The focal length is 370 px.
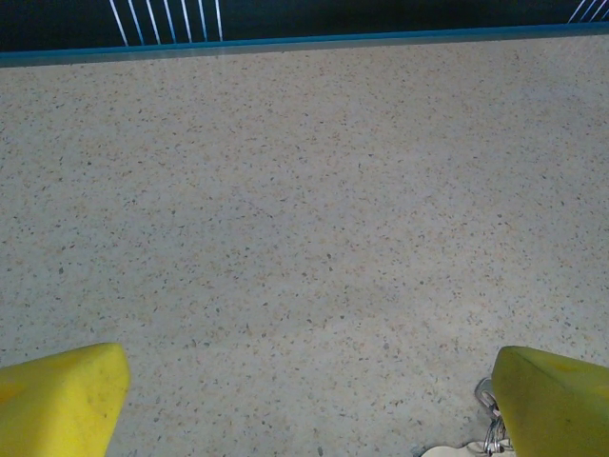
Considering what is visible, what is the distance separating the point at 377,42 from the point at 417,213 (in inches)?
10.17

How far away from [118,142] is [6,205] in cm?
10.6

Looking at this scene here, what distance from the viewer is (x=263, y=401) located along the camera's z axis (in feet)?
0.83

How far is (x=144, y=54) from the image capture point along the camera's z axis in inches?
16.66

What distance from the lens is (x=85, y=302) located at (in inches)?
10.85

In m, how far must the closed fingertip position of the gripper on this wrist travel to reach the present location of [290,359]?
0.19

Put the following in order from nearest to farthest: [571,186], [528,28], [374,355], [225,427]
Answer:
[225,427] → [374,355] → [571,186] → [528,28]

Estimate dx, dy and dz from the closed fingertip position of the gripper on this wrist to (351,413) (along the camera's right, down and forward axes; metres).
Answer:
(0.031, 0.094, 0.161)

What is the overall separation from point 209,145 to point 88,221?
127 mm

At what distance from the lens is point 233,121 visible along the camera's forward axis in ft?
1.23

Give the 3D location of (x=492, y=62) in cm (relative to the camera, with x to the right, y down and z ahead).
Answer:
(23.6, -20.8, 46.0)

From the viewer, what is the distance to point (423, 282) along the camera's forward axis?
1.005ft

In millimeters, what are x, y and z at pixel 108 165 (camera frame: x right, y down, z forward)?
(-180, -58, 337)

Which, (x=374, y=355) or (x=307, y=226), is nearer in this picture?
(x=374, y=355)

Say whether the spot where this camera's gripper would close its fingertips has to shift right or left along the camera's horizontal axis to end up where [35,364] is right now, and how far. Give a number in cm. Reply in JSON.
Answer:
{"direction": "left", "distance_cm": 5.9}

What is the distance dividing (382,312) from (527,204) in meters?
0.19

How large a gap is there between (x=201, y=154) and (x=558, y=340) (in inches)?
13.56

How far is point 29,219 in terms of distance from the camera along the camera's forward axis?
0.30 meters

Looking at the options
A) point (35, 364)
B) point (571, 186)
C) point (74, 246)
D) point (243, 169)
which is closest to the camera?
point (35, 364)

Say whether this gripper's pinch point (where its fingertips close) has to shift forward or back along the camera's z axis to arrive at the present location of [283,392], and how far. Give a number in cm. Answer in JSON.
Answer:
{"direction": "forward", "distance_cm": 16.4}

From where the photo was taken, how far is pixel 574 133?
40.9 centimetres

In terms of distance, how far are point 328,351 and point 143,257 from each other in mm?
164

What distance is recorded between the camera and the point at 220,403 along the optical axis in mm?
250

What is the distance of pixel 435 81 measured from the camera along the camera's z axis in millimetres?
433

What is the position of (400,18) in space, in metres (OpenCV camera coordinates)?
(0.125, -0.274, 0.480)

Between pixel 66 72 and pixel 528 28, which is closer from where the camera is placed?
pixel 66 72

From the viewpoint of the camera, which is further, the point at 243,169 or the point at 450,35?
the point at 450,35
